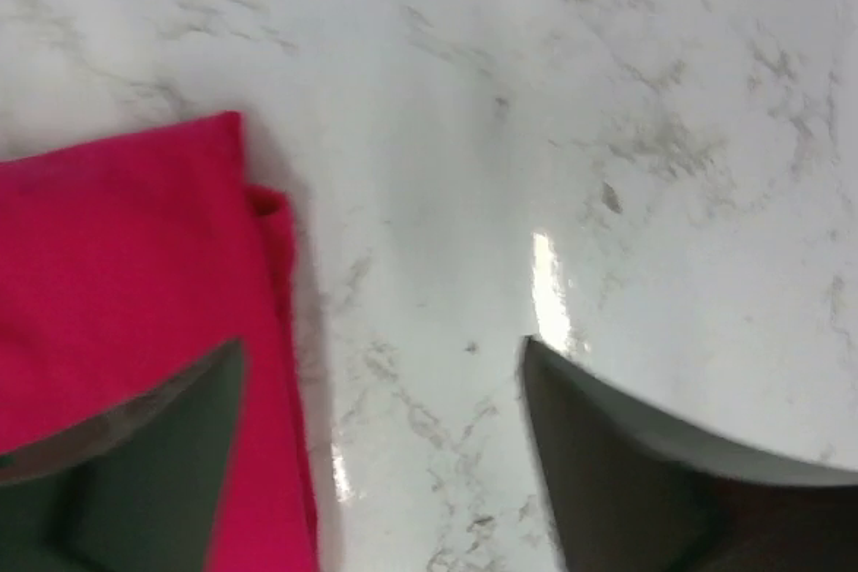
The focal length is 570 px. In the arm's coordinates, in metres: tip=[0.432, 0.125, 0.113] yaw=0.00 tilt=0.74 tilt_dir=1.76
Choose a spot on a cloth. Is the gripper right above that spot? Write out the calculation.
Cloth: pixel (89, 266)
Going straight down, the gripper lands at: (418, 296)
Gap right in the picture ≈ -0.123 m
Gap up in the picture ≈ 0.015 m
Picture right, in the arm's axes = (cos(yaw), sin(yaw)) = (cos(0.00), sin(0.00)) = (1.000, 0.000)
Picture up, in the arm's axes = (-sin(yaw), cos(yaw)) = (0.000, 1.000)
Move = gap right × picture right + gap up × picture up = -0.123 × (1.000, 0.000) + 0.015 × (0.000, 1.000) = (-0.123, 0.015) m
New position = tip + move = (0.432, 0.125) + (-0.123, 0.015) = (0.309, 0.140) m
Length of the move = √((-0.123)² + 0.015²) = 0.124 m
Lined up (within 0.02 m)? 0.124 ≥ 0.02, so no
